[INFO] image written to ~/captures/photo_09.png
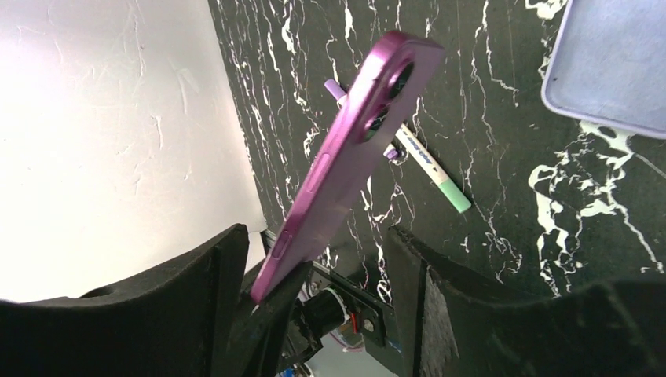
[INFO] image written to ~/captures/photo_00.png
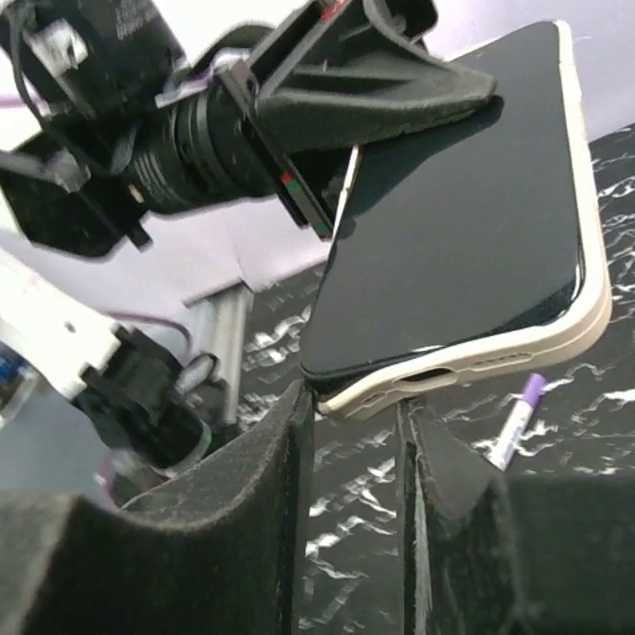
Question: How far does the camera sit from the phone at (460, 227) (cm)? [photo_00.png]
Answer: 14.1

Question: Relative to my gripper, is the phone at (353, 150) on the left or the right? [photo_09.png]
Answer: right

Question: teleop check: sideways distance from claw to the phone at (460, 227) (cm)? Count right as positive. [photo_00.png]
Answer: +2.6

